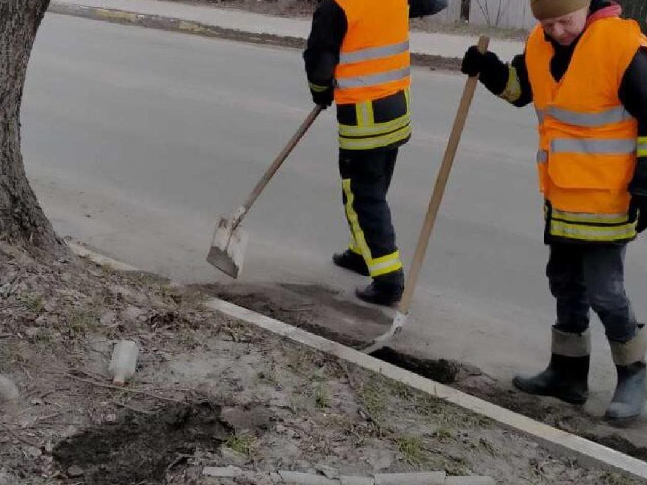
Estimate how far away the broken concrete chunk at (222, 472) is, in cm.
333.0
